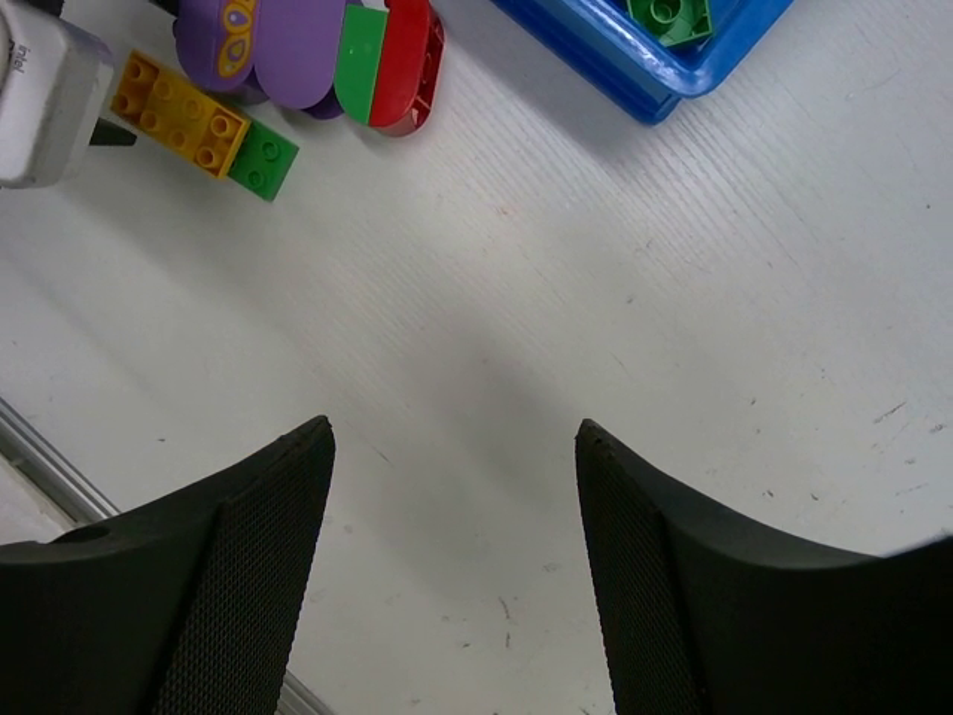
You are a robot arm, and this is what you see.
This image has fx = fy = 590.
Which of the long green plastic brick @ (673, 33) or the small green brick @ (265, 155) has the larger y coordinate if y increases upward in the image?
The long green plastic brick
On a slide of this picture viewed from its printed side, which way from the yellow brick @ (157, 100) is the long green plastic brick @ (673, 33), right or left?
Right
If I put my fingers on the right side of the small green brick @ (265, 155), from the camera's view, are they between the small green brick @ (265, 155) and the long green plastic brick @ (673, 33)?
Yes
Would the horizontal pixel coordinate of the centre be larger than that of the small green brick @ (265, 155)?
Yes
